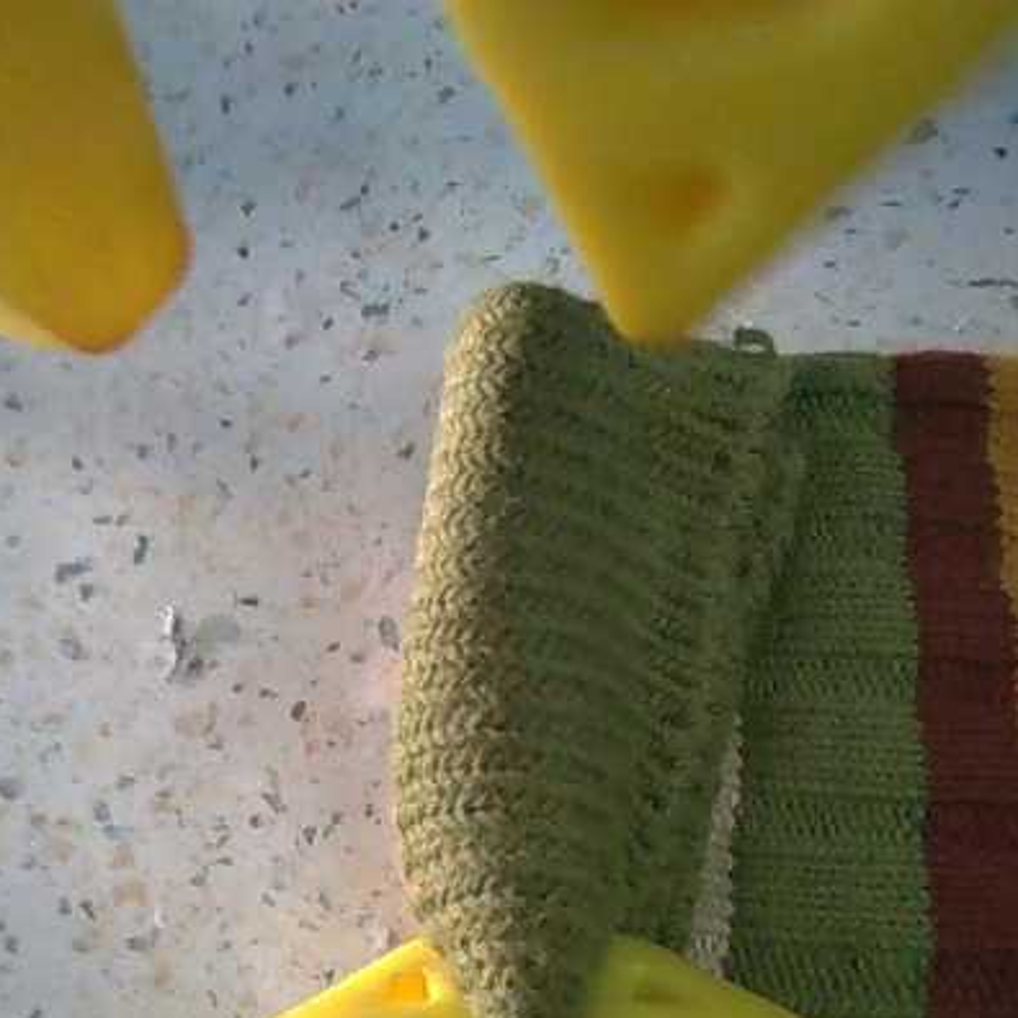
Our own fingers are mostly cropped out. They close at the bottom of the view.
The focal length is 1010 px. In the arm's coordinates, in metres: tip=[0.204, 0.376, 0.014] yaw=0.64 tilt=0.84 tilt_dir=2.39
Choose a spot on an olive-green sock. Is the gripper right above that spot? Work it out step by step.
Olive-green sock: pixel (578, 645)
Going straight down, the gripper lands at: (563, 1004)
Gap right in the image ≈ 0.008 m
Gap up in the image ≈ 0.027 m
Image right, in the arm's axes = (cos(yaw), sin(yaw)) = (cos(0.64), sin(0.64)) = (0.802, 0.597)
Image up, in the arm's axes = (-sin(yaw), cos(yaw)) = (-0.597, 0.802)
Move = gap right × image right + gap up × image up = 0.008 × (0.802, 0.597) + 0.027 × (-0.597, 0.802) = (-0.010, 0.026) m
Goal = tip + move = (0.204, 0.376) + (-0.010, 0.026) = (0.194, 0.402) m
Length of the move = √((-0.010)² + 0.026²) = 0.028 m
Lined up (within 0.02 m)? 0.028 ≥ 0.02, so no
